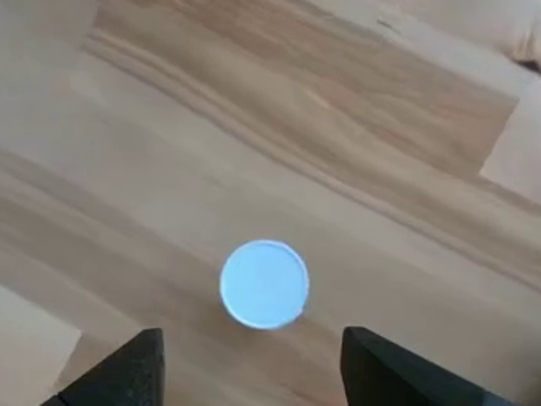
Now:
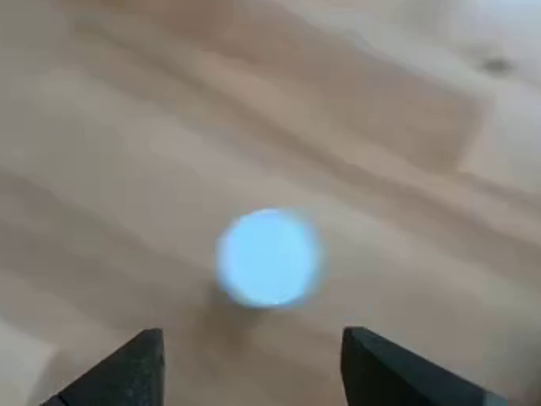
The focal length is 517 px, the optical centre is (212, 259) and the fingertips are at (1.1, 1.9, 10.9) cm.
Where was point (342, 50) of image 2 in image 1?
[370, 46]
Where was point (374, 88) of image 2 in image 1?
[400, 87]
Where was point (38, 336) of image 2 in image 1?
[68, 321]
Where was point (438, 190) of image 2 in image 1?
[455, 195]
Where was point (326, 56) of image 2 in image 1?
[353, 52]
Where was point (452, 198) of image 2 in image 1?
[469, 204]
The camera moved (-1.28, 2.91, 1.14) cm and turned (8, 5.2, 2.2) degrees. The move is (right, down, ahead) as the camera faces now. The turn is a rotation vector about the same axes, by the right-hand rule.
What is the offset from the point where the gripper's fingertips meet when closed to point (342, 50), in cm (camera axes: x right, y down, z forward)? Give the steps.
Match in image 1: (370, 46)
Lens distortion: small
Without the rotation = (370, 46) rotated by (-8, -5.2, -2.2) degrees = (308, 125)
Shift in y = 125 - 50 = 75 px
Pixels from centre = 125 - 259 = -134 px
Depth = (focal length * move down - pixels from centre * move ahead) / shift = (517 * 2.91 - (-134) * 1.14) / 75 = (1504.47 - (-152.76)) / 75 = 1657.23 / 75 = 22.1 cm
Right of the camera = (x - centre x) * depth / focal length = (342 - 212) * 22.1 / 517 = 5.6 cm
Down from the camera = (y - centre y) * depth / focal length = (50 - 259) * 22.1 / 517 = -8.9 cm
Offset = (right, down, depth) - fingertips = (5.6, -8.9, 22.1) - (1.1, 1.9, 10.9) = (4.5, -10.8, 11.2) cm
Between the fingers? no
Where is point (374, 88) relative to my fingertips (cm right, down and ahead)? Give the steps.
Match in image 1: (400, 87)
Lens distortion: small
Without the rotation = (400, 87) rotated by (-8, -5.2, -2.2) degrees = (338, 162)
Shift in y = 162 - 88 = 74 px
Pixels from centre = 162 - 259 = -97 px
Depth = (focal length * move down - pixels from centre * move ahead) / shift = (517 * 2.91 - (-97) * 1.14) / 74 = (1504.47 - (-110.58)) / 74 = 1615.05 / 74 = 21.8 cm
Right of the camera = (x - centre x) * depth / focal length = (374 - 212) * 21.8 / 517 = 6.8 cm
Down from the camera = (y - centre y) * depth / focal length = (88 - 259) * 21.8 / 517 = -7.2 cm
Offset = (right, down, depth) - fingertips = (6.8, -7.2, 21.8) - (1.1, 1.9, 10.9) = (5.7, -9.1, 10.9) cm
Between the fingers? no
